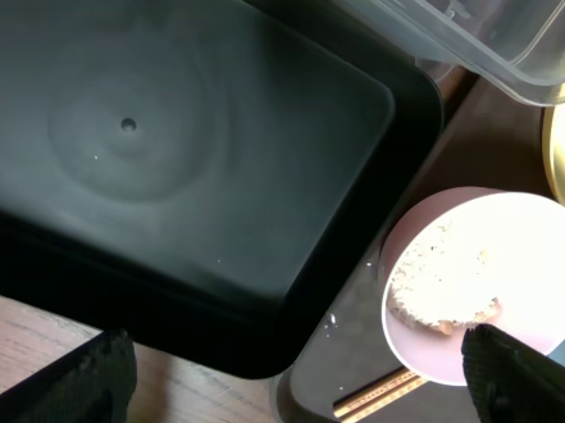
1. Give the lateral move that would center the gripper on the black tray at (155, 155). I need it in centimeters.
left by 7.6
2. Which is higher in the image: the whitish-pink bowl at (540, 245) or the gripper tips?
The whitish-pink bowl at (540, 245).
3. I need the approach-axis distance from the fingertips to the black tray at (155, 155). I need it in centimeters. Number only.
14.3
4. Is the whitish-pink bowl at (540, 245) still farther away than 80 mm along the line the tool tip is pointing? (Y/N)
Y.
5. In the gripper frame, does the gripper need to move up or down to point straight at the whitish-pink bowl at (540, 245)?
down
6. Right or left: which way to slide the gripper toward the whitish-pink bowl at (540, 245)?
right
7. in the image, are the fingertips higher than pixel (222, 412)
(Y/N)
Y.
